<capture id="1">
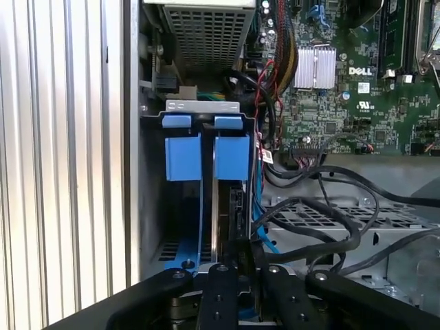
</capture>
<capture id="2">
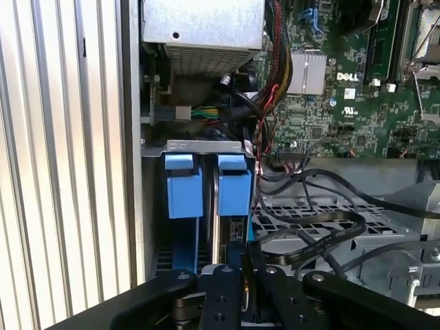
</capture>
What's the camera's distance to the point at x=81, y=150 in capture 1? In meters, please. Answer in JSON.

{"value_m": 0.308}

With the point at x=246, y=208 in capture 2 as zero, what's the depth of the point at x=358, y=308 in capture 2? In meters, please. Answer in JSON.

{"value_m": -0.092}

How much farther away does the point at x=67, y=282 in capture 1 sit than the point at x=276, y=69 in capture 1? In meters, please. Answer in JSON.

{"value_m": 0.078}

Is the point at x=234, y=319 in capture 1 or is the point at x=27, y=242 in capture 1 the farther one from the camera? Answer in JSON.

{"value": "point at x=27, y=242 in capture 1"}

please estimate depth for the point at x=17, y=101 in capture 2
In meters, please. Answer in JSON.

{"value_m": 0.274}

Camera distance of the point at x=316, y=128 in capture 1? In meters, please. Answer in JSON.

{"value_m": 0.304}

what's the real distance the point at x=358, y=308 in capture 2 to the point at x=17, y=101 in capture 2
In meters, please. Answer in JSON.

{"value_m": 0.332}

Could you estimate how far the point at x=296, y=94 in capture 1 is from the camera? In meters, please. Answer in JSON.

{"value_m": 0.298}

